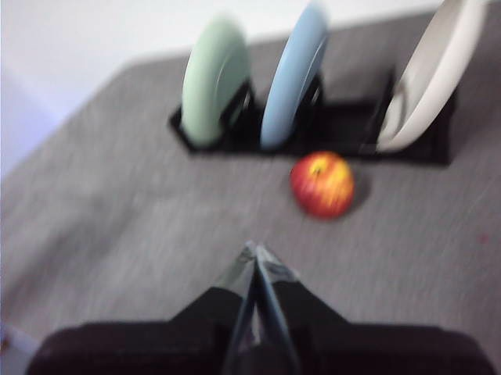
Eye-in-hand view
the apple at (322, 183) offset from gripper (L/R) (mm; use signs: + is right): +71
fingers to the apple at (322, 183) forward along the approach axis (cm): 23.7
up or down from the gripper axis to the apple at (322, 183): down
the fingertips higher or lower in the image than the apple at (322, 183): lower
